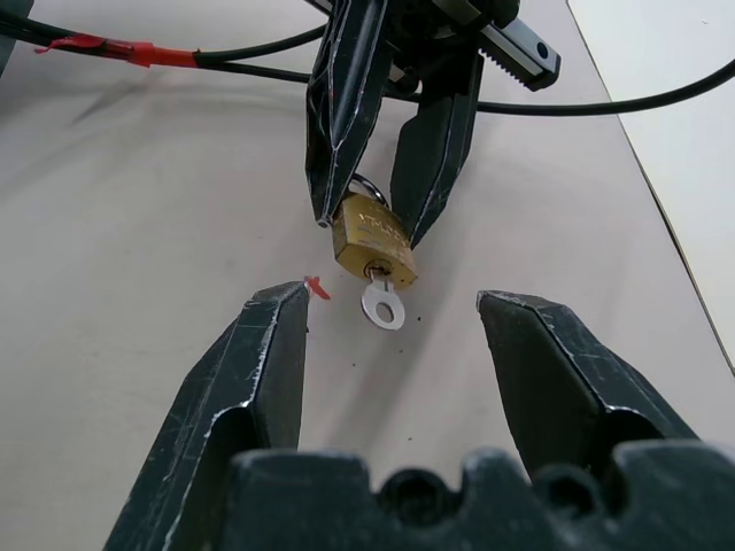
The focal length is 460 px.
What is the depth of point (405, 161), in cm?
16.9
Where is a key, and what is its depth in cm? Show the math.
Pixel: (384, 304)
Edges: (363, 309), (396, 294)
Span in the image = √((396 - 363)² + (309 - 294)²) = 36 px
Physical span ≈ 1.1 cm
Distance = focal length · physical span / span in the image = 460 · 1.1 / 36 = 14.1 cm
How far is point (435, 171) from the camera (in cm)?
15.0
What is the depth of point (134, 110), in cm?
25.1
